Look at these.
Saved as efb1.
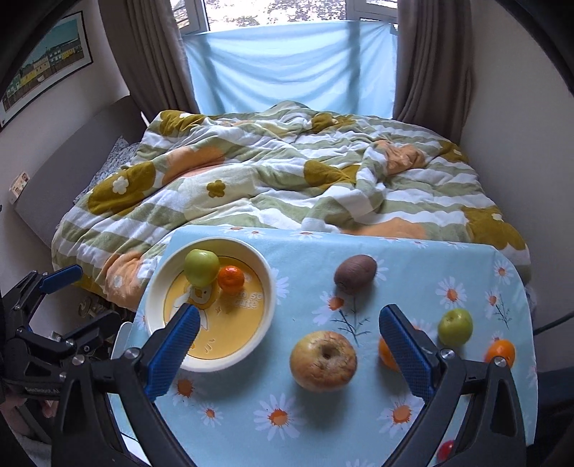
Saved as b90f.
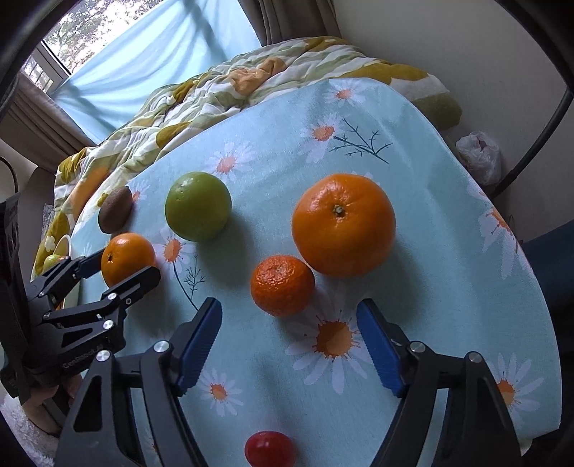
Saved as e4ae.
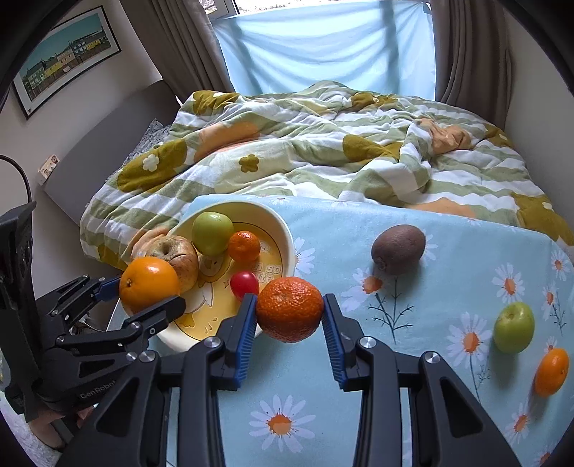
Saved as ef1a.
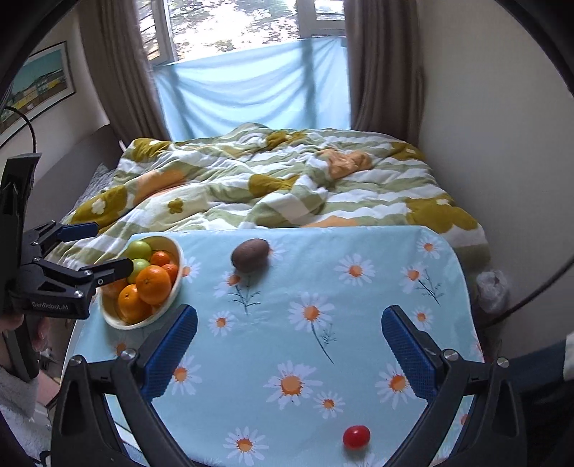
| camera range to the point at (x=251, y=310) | 30.7 centimeters |
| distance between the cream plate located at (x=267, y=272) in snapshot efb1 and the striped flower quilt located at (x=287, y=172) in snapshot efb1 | 49.9 centimeters |
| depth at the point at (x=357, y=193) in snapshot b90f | 10.3 centimeters |
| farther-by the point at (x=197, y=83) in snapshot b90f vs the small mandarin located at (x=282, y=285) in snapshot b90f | 63.6 centimeters |
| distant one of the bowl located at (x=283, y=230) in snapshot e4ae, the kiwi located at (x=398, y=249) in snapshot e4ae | the bowl |
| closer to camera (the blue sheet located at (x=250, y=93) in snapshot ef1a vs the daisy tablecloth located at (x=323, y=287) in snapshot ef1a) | the daisy tablecloth |
